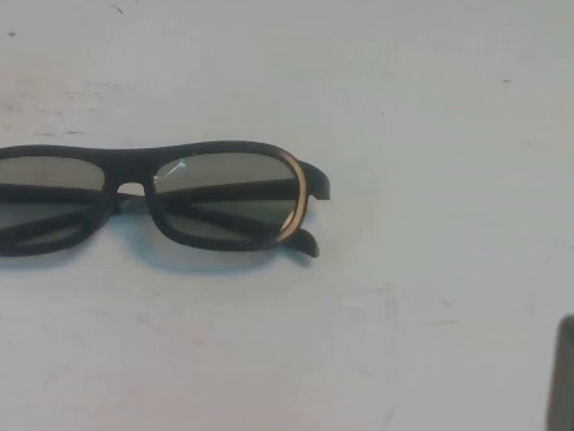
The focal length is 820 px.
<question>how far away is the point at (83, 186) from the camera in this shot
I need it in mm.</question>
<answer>350</answer>
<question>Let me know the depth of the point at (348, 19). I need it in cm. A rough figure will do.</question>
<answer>51</answer>
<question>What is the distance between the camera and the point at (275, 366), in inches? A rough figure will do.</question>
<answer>12</answer>
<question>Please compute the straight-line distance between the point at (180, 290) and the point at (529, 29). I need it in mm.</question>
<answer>298</answer>
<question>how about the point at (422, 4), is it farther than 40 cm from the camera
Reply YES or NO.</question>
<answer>YES.</answer>
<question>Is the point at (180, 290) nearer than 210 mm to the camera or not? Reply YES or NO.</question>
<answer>NO.</answer>
